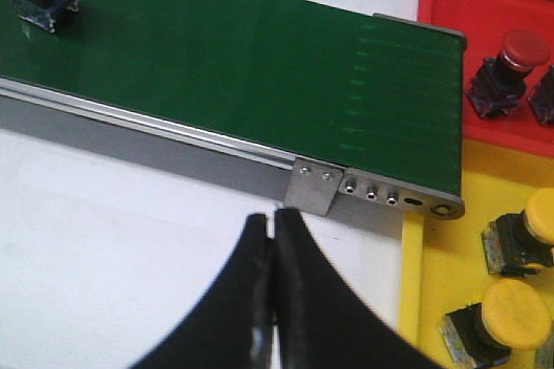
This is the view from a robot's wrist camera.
Up or down in my own frame, to aim at the yellow tray seen at (445, 277)?
Answer: Down.
aligned with the long green conveyor belt seen at (265, 76) within 22 mm?
Answer: No.
Estimate the left/right move needed to align the gripper with the yellow tray seen at (445, 277).
Answer: Right: 126 mm.
What's the forward offset of the yellow tray seen at (445, 277) from the fingertips along the tool axis?
Answer: About 208 mm.
What distance along the pointing axis separates the jaws from the long green conveyor belt seen at (265, 76)?
Answer: About 266 mm.
